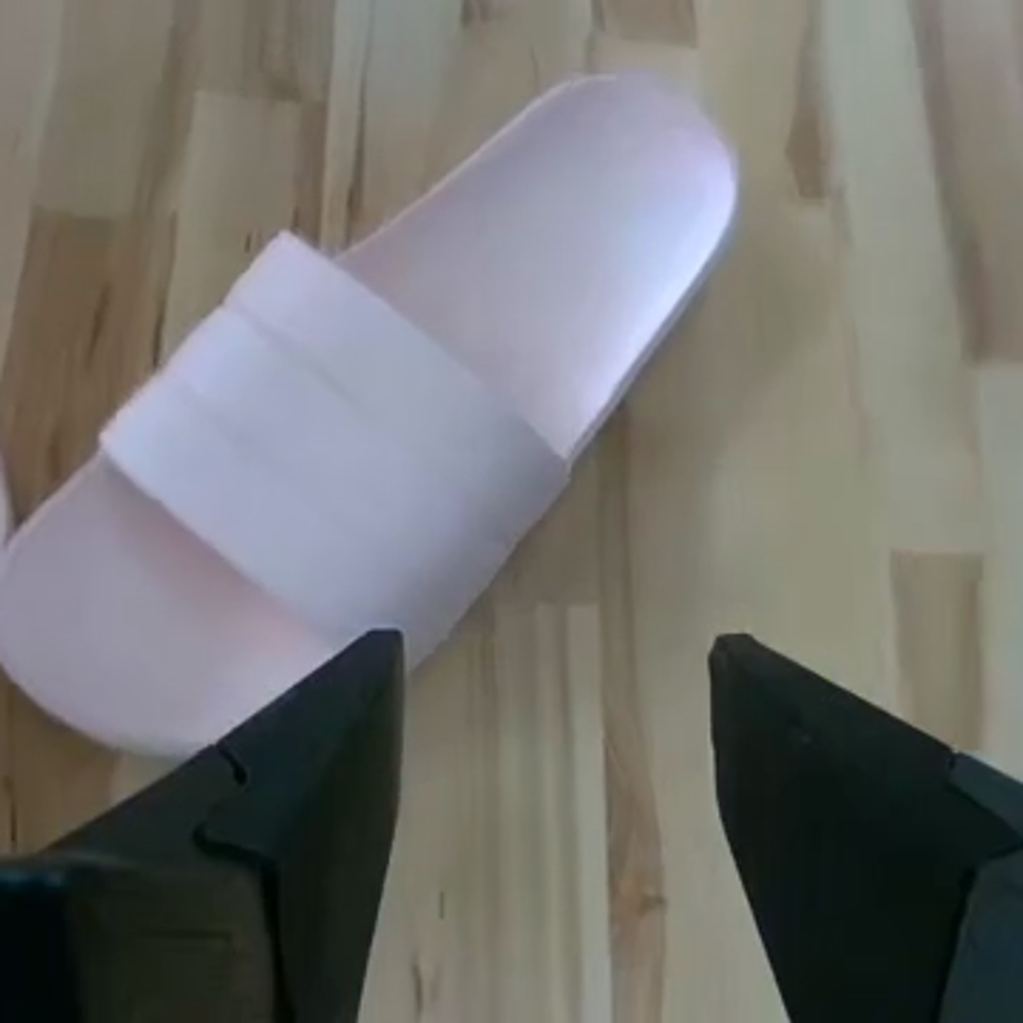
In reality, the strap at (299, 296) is 2.3 cm wide.
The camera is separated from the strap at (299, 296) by 21.6 cm.
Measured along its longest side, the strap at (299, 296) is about 9.2 cm.
